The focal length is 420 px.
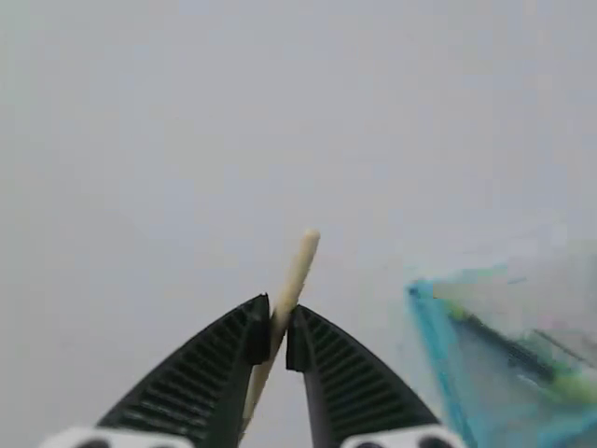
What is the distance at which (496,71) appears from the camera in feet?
1.065

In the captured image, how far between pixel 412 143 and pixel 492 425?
0.208 meters

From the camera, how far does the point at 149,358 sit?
0.305m

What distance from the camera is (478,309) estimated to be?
0.306m

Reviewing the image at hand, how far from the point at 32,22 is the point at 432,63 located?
1.037 ft

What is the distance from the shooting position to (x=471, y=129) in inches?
12.62

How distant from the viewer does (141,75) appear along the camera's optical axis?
324 mm

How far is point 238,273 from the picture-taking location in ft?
1.012

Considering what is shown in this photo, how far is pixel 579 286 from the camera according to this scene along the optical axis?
308 millimetres

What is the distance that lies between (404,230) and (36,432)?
0.305 metres

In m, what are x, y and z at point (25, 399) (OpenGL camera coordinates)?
(-0.206, -0.128, -0.306)

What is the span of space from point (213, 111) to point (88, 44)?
4.48 inches

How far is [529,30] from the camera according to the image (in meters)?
0.327

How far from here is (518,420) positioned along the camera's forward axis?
29.3cm

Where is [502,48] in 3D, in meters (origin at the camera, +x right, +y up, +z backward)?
(0.150, 0.136, -0.325)

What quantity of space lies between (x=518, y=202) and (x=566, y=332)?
10.0 cm

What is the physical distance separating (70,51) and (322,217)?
23.5cm

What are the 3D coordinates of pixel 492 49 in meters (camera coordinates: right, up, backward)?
(0.142, 0.135, -0.325)
